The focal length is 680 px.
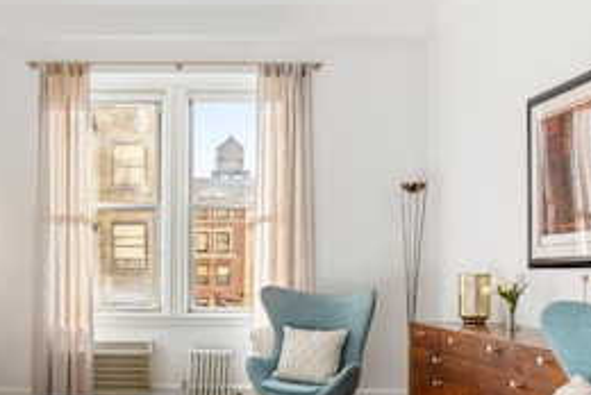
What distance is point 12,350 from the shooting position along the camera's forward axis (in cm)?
508

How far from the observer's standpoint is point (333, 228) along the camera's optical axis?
5758mm

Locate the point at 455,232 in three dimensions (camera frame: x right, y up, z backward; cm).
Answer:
(113, -29, -551)

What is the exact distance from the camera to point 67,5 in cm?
524

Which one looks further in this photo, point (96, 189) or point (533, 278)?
point (96, 189)

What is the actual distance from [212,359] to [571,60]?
3.11 meters

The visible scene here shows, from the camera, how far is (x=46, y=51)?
5.41m

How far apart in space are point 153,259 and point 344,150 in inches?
70.6

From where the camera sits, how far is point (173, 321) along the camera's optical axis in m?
5.58

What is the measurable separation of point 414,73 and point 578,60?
1998mm

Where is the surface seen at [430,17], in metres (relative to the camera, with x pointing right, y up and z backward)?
(0.97, 1.36, -5.95)

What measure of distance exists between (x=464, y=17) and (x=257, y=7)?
1483 millimetres

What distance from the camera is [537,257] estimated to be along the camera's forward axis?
4.37 metres

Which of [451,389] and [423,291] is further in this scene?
[423,291]

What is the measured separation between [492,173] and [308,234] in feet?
4.56

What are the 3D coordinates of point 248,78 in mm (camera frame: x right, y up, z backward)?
(-434, 982, -5983)

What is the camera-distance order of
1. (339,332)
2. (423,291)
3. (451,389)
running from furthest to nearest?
1. (423,291)
2. (339,332)
3. (451,389)

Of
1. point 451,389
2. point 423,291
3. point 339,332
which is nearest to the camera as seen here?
point 451,389

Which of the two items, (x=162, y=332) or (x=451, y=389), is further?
(x=162, y=332)

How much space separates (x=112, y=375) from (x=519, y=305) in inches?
116

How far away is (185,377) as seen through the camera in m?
5.42

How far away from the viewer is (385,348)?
226 inches

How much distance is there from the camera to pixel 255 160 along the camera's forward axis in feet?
18.9
